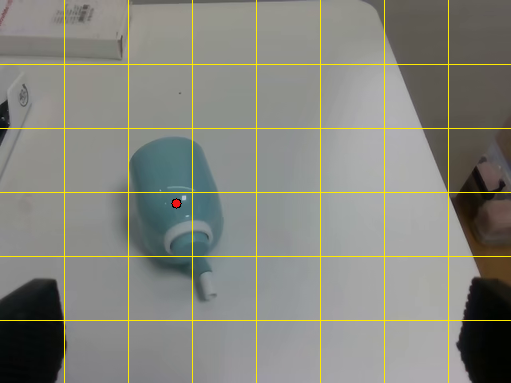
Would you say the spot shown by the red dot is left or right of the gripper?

Left

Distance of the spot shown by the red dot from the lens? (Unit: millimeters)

About 342 mm

